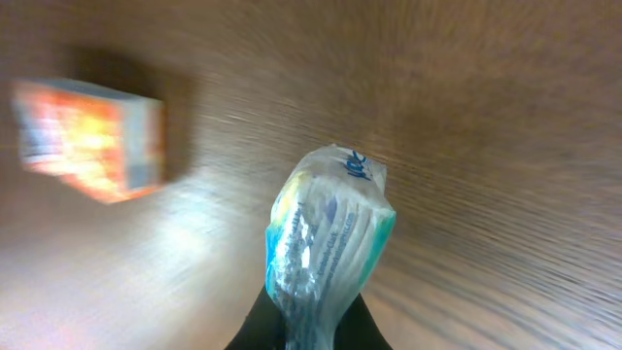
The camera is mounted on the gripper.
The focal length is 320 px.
Is the surface at x=489, y=33 nearer the camera than the surface at x=98, y=253 is? (yes/no)
Answer: Yes.
Is the surface at x=487, y=240 nearer the camera than the surface at x=178, y=257 is? (yes/no)
Answer: Yes.
In this picture, how far from the camera is the surface at x=483, y=276?
Answer: About 124 mm.
